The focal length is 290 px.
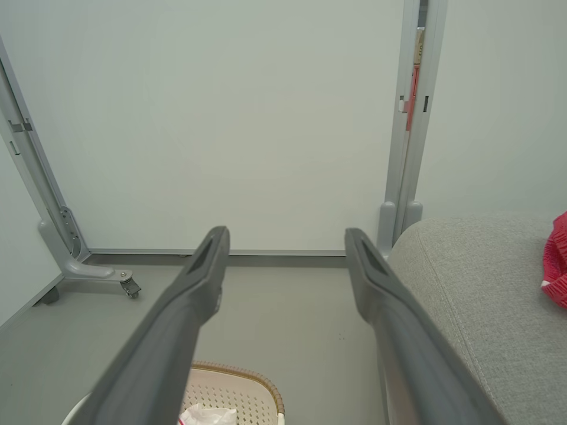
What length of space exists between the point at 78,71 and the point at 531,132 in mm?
1096

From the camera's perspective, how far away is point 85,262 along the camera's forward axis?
3.137ft

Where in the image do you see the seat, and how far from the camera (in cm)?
(495,307), 30.0 cm

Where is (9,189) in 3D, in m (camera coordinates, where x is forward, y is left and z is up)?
(0.665, 0.666, 0.057)

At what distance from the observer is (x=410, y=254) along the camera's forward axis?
0.45 meters

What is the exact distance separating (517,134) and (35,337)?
1.31 m

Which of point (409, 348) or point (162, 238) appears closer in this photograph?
point (409, 348)

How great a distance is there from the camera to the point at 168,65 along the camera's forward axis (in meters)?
0.67

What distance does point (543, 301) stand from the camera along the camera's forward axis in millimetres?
287

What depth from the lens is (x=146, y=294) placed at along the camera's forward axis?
2.781ft

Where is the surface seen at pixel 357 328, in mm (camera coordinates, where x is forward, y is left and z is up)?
(700, -180, -282)

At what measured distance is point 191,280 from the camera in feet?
0.27

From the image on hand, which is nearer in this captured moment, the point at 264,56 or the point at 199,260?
the point at 199,260

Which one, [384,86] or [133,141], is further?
[133,141]

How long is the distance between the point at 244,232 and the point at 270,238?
8.0 centimetres

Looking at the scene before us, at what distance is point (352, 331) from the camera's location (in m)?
0.69

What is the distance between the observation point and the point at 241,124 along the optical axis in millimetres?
719

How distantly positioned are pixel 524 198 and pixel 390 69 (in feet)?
1.58
